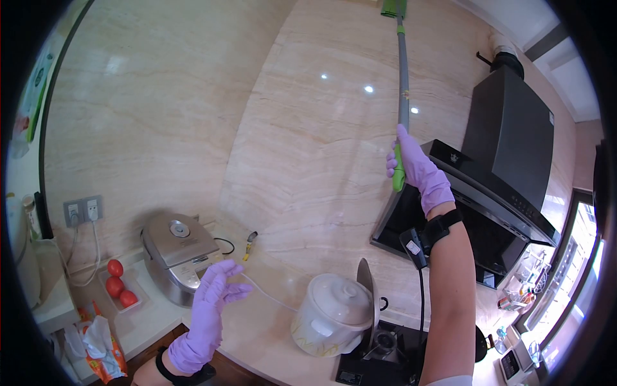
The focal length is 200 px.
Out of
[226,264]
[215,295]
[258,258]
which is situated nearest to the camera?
[215,295]

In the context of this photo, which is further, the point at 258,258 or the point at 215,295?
the point at 258,258

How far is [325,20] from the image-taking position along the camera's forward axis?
78.8 cm

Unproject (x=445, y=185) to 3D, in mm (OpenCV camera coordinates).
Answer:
(217, -7, 258)

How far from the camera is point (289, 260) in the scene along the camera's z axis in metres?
1.002

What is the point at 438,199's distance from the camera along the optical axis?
0.841 ft

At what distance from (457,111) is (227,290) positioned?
1.063 metres

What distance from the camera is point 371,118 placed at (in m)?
0.819

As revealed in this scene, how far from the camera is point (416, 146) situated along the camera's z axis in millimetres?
322

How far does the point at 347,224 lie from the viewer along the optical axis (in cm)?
89.3

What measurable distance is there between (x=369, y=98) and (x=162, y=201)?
1038 mm

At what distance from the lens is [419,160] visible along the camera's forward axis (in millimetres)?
299

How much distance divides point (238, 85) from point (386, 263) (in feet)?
3.736

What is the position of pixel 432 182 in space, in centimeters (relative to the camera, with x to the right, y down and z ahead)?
(19.6, -1.1, 26.6)

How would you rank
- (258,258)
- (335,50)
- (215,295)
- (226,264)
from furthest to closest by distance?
(258,258) → (335,50) → (226,264) → (215,295)

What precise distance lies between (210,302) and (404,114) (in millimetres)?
480

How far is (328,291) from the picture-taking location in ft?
1.936

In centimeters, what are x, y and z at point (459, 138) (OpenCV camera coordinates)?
(70.6, -23.9, 69.3)

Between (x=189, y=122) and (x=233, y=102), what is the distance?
0.282 m

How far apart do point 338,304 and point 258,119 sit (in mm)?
906

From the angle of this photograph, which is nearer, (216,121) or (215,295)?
(215,295)

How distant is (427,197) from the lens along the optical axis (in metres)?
0.280

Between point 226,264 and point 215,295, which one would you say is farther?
point 226,264
